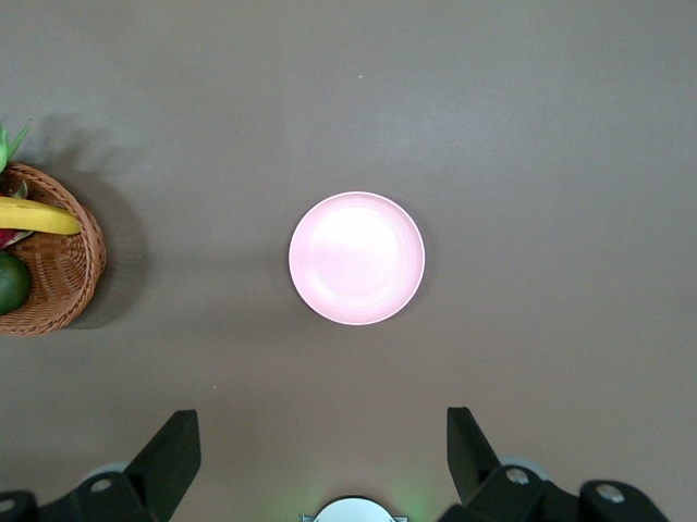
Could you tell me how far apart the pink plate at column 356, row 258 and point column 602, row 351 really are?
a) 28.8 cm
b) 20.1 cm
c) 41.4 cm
c
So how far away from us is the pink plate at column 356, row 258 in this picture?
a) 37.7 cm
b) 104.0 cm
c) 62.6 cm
c
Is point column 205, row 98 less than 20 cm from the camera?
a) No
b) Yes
a
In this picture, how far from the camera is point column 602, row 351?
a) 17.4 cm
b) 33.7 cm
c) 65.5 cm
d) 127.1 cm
c
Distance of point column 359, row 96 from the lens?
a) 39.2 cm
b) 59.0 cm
b
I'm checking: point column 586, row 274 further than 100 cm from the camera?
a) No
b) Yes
a
